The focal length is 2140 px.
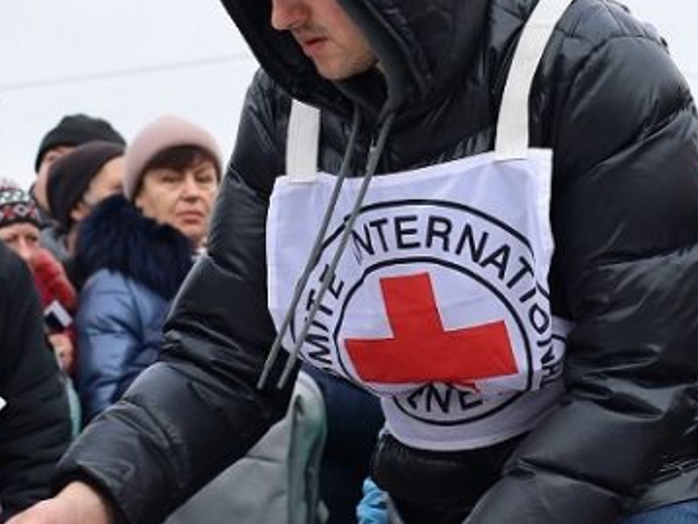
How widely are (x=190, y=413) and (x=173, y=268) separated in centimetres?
233

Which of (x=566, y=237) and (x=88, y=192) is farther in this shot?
(x=88, y=192)

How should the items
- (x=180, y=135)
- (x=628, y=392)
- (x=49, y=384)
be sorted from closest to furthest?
(x=628, y=392)
(x=49, y=384)
(x=180, y=135)

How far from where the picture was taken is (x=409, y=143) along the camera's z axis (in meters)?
2.66

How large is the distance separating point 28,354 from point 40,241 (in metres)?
1.77

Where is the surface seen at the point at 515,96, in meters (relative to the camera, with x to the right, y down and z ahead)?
(0.20, -0.20, 2.58)

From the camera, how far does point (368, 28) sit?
2.51m

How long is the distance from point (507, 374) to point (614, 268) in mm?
192

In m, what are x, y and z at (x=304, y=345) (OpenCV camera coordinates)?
(-0.06, 0.11, 2.80)

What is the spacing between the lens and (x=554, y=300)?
2.66m

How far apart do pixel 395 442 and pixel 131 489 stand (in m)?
0.36

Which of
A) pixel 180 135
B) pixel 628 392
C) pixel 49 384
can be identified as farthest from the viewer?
pixel 180 135

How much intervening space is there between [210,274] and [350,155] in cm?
34

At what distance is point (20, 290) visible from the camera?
4.25 meters

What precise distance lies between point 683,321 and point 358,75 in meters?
0.51

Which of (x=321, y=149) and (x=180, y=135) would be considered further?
(x=180, y=135)

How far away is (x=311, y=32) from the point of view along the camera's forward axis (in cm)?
262

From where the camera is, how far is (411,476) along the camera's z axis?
110 inches

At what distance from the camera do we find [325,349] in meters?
2.78

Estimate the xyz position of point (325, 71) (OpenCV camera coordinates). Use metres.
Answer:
(-0.03, -0.24, 2.65)

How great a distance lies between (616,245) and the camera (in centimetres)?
257

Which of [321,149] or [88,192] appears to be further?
[88,192]

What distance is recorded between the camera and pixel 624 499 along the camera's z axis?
8.41 ft
